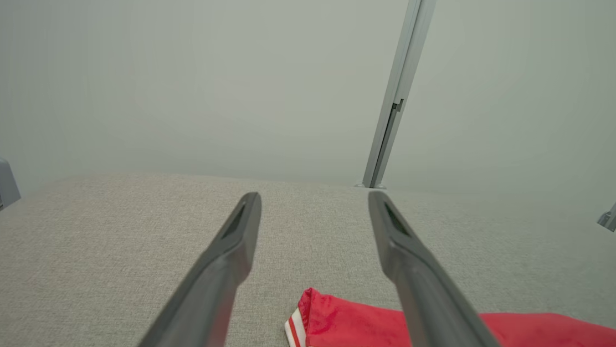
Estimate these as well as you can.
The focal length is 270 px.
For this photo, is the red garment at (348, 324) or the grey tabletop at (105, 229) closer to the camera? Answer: the red garment
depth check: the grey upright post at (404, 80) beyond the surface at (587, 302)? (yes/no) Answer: yes
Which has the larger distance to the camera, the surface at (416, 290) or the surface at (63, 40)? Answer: the surface at (63, 40)
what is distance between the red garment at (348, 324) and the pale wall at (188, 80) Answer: 617mm
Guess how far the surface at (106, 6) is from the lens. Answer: 542mm
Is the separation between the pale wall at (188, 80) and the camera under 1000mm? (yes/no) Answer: yes
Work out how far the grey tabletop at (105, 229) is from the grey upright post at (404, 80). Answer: 692mm
